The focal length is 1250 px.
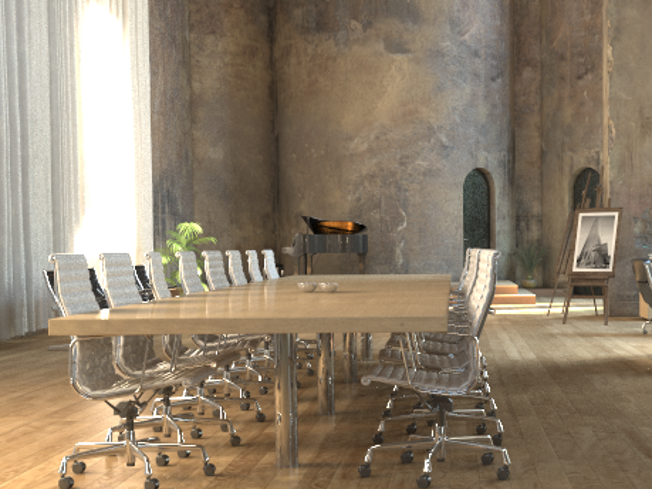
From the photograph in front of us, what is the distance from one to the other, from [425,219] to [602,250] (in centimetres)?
863

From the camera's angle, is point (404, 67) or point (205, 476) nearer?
point (205, 476)

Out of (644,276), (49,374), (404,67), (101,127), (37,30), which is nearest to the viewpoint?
(49,374)

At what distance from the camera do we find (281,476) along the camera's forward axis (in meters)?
5.68

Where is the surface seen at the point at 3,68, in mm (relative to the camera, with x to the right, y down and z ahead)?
(-3474, -1888, 14291)

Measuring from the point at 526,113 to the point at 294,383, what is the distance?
69.2 ft

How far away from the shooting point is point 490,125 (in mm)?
25323

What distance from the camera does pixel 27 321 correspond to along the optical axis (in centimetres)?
1502

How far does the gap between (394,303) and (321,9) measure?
19609 mm

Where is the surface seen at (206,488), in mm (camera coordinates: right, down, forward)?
(-515, 1061, 5464)

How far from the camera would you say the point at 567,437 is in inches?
261

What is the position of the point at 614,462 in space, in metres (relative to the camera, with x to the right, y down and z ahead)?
(1.37, 1.04, 5.80)

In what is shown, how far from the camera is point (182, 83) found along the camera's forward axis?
2451 centimetres

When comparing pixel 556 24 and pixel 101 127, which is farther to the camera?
pixel 556 24

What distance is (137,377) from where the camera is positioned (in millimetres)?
6346

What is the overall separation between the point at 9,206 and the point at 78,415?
6.88m

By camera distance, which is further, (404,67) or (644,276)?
(404,67)

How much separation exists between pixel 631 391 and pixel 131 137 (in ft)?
40.9

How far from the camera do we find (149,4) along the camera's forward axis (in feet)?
72.4

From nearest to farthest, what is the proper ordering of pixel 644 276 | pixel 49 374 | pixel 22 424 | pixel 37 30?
pixel 22 424, pixel 49 374, pixel 644 276, pixel 37 30

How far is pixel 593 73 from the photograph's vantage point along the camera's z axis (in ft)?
81.3

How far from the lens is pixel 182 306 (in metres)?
6.16

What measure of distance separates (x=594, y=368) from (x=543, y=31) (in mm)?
16916
